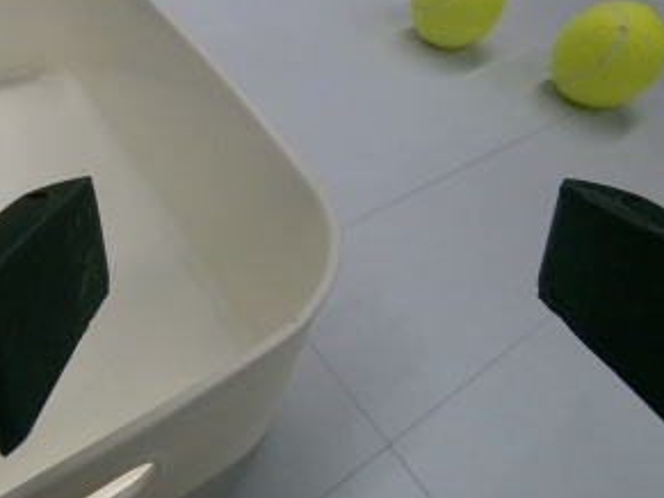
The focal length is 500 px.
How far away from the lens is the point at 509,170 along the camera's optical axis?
0.302 metres

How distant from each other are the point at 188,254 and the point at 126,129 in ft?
0.257

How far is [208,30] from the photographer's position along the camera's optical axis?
34.9 centimetres

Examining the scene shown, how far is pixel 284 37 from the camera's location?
358 mm

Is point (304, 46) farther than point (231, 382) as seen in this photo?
Yes

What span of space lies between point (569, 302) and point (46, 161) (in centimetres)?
24.7

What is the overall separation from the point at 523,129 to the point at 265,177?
0.790 feet

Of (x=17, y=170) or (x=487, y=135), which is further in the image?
(x=487, y=135)

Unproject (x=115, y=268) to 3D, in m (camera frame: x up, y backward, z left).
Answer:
(-0.009, -0.210, 0.095)

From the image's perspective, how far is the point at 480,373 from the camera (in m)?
0.210

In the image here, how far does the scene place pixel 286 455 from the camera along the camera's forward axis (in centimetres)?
17.5

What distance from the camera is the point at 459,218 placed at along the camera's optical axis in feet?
0.879

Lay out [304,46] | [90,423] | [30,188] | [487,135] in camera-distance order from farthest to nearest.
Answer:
[304,46]
[487,135]
[30,188]
[90,423]

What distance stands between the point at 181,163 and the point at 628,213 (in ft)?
0.536

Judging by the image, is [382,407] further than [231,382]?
Yes

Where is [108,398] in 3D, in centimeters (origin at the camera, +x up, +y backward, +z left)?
(-5.5, -17.7, 8.3)

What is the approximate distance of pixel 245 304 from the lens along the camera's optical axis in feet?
0.634

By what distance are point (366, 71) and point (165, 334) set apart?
23.4 cm

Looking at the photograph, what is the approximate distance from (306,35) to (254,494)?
31.2 centimetres

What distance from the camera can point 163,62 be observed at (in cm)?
18.5

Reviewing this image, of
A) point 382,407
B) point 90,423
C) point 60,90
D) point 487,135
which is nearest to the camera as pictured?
point 90,423

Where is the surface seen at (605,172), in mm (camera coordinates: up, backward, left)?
(47, -316, -167)

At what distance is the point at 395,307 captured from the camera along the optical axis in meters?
0.224
